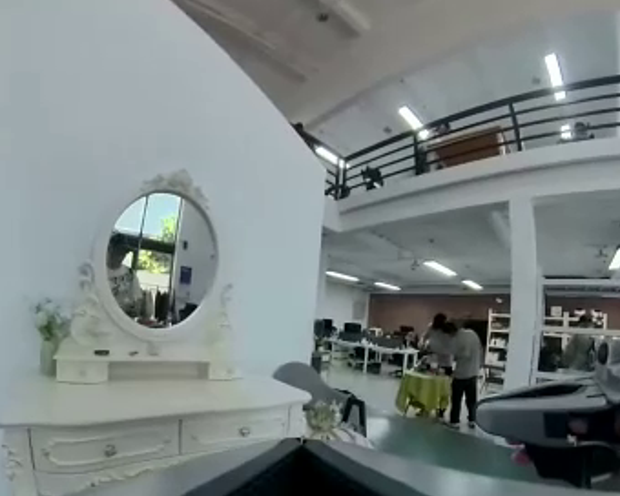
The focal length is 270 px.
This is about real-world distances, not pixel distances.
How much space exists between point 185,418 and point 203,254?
729 millimetres

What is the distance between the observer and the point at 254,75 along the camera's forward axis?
541.4 centimetres

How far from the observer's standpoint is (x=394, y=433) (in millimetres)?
2495

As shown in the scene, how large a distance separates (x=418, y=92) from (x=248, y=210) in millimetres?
5082

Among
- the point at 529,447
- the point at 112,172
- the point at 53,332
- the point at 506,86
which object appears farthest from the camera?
the point at 506,86

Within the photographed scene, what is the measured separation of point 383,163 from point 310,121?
7.269ft

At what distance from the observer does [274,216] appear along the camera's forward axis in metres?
1.515

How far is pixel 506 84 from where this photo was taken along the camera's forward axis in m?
4.233

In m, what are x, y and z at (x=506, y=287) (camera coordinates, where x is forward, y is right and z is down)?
(5.619, 4.528, 0.728)

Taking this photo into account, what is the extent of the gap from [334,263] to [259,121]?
420.8cm

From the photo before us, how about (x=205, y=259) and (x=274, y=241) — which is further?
(x=274, y=241)

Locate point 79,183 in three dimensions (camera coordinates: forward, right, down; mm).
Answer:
(888, -871, -289)

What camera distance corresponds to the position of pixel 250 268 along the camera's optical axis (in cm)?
135.4

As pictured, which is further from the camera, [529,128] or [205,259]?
[529,128]

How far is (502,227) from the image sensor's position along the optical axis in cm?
322.4

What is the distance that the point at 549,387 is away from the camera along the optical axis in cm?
17.3

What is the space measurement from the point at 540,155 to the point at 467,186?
0.798 metres

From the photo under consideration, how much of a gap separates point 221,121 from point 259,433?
4.688 ft

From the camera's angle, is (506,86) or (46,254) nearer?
(46,254)

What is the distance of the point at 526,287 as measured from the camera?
7.147ft

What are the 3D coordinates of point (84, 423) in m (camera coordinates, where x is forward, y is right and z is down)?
(0.454, -0.545, 0.393)

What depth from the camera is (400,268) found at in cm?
558.5

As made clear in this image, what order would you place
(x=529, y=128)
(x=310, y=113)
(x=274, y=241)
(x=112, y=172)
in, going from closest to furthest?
(x=112, y=172), (x=274, y=241), (x=529, y=128), (x=310, y=113)
